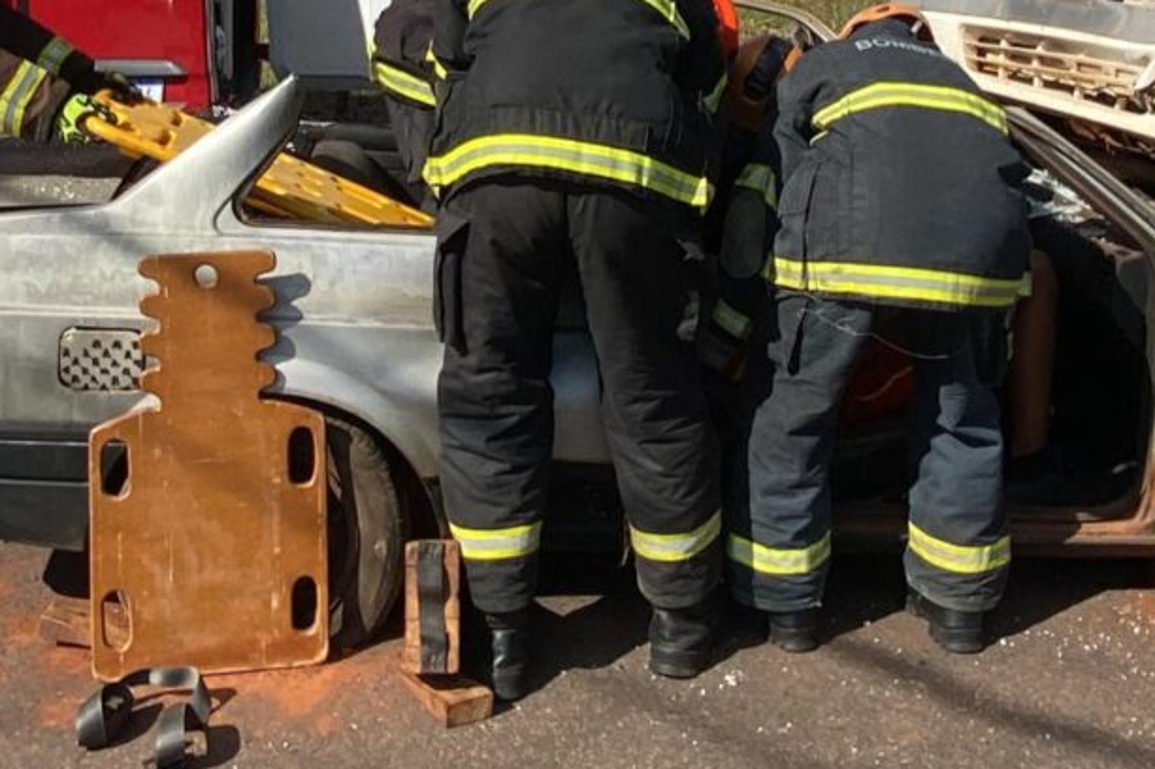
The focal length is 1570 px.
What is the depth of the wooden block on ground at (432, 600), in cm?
329.1
